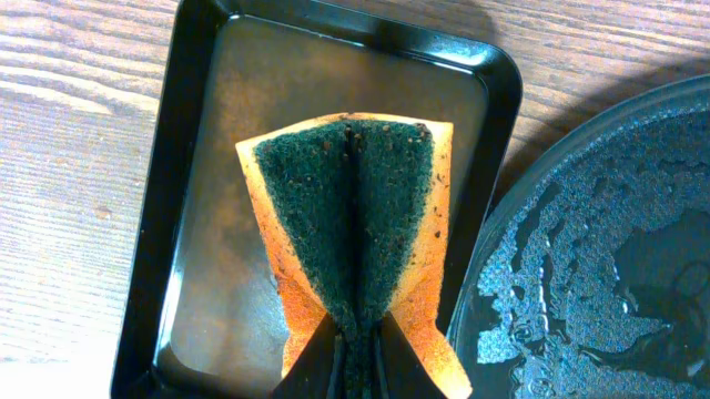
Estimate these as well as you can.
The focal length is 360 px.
As the crow flies, the dark rectangular tray @ <190, 211> to the point at <479, 284> is 19.7 centimetres.
Measured from the camera, the point at <591, 310> is 23.8 centimetres away.
The distance between the camera and the point at <479, 284> comes out to 23.6 centimetres.
In camera coordinates, the point at <19, 192> has a depth of 24.5 centimetres.
As far as I can tell, the dark rectangular tray @ <190, 211> is 23.8 centimetres from the camera.
The point at <643, 319> sits 23.8 centimetres from the camera.
